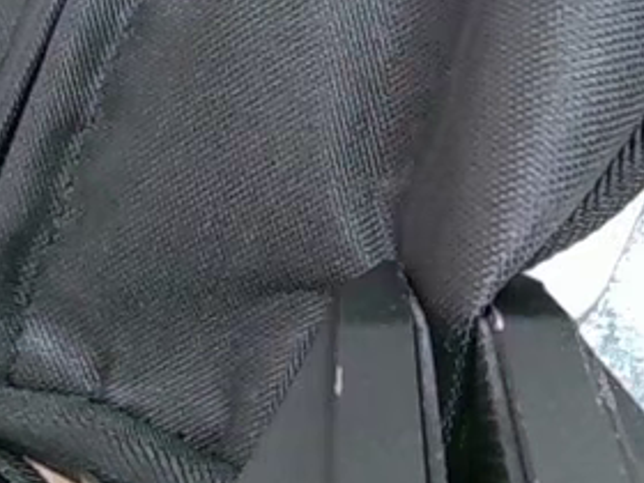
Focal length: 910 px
Measured from the camera, the surface at (12, 468) is 0.116 metres away.
Going straight from the surface at (175, 410) to the surface at (348, 392) covers 0.043 metres.
Weighing the surface at (355, 396) against the surface at (175, 410) for camera distance, the nearer is the surface at (355, 396).
The distance of the surface at (583, 274) from the surface at (12, 468) is about 0.074 metres.
From the viewpoint of this photo, the surface at (79, 210) is 0.115 metres away.
